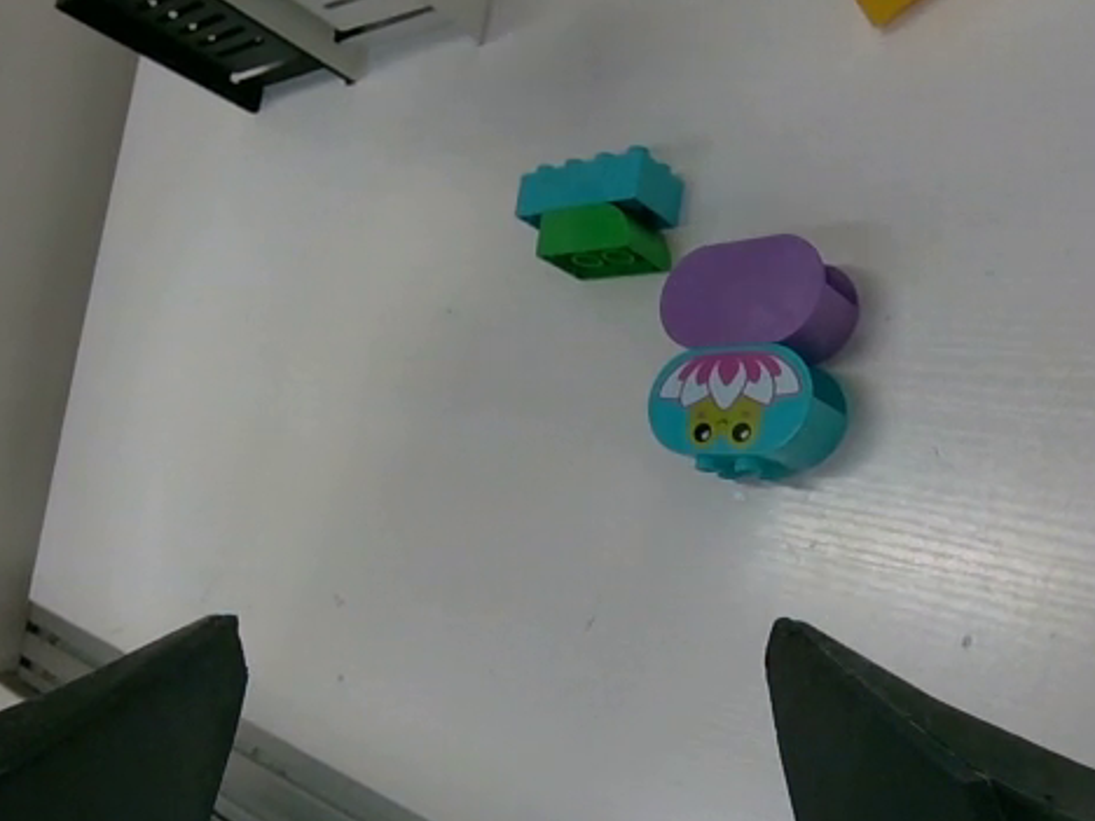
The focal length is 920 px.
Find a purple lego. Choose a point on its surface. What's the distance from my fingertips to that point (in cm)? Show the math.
Where the fingertips would meet: pixel (501, 640), depth ≈ 14.9 cm
Purple lego: pixel (742, 293), depth ≈ 31.7 cm
Ahead = object depth − fingertip depth = 31.7 − 14.9 = 16.8 cm
Right of the fingertips ≈ 7.7 cm
Down from the fingertips ≈ -9.8 cm
Straight-line distance = √(ahead² + right² + down²) = √(16.8² + 7.7² + (-9.8)²) = 20.9 cm
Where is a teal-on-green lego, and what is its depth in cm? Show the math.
Pixel: (628, 178)
Opposite edges: (523, 184), (682, 187)
Size in the image = √((682 − 523)² + (187 − 184)²) = 159 px
Physical size ≈ 6.7 cm
Depth = focal length × physical size / size in the image = 920 × 6.7 / 159 = 38.8 cm
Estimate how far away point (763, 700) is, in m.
0.326
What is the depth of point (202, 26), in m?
0.522
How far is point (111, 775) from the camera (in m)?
0.104
